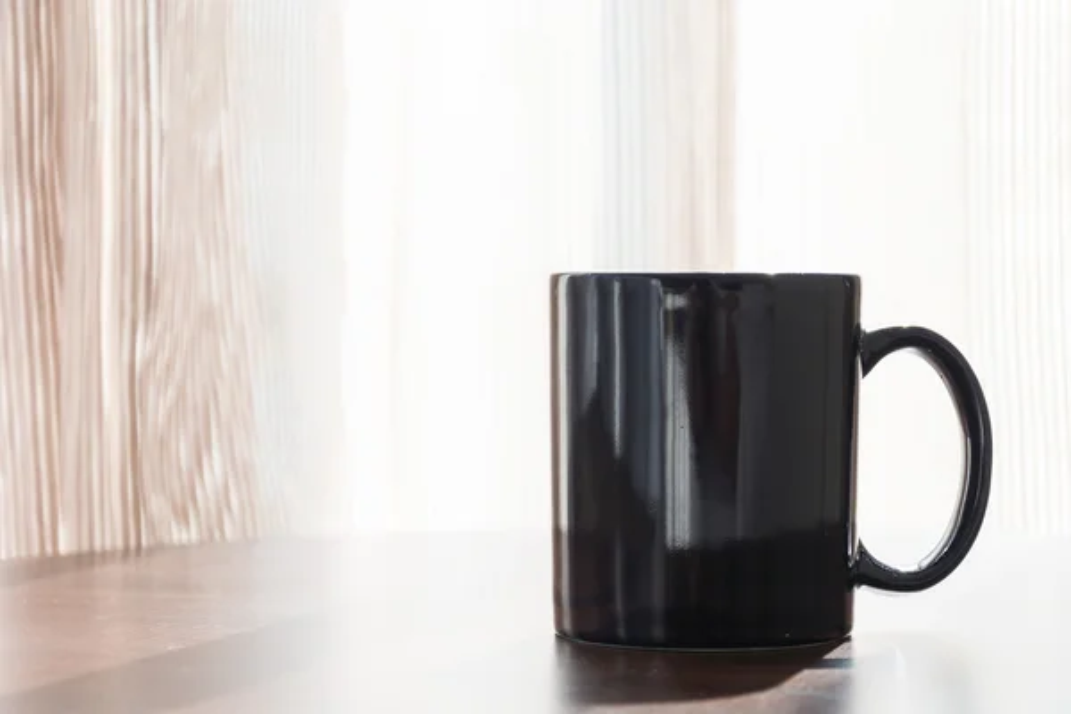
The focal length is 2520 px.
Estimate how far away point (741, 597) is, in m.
0.660
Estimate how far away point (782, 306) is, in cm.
66.4
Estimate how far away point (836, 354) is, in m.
0.673
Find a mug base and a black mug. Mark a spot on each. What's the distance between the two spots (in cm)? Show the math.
Mug base: pixel (716, 648), depth ≈ 66.3 cm
Black mug: pixel (723, 456), depth ≈ 66.0 cm
Difference in the image plane ≈ 5.1 cm
Depth difference = 66.3 - 66.0 = 0.3 cm
Straight-line distance = sqrt(difference in the image plane^2 + depth difference^2) = sqrt(5.1^2 + 0.3^2) = 5.1 cm
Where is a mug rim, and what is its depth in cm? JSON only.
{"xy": [704, 273], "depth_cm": 65.7}
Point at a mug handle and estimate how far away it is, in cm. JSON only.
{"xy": [973, 457], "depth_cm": 69.3}
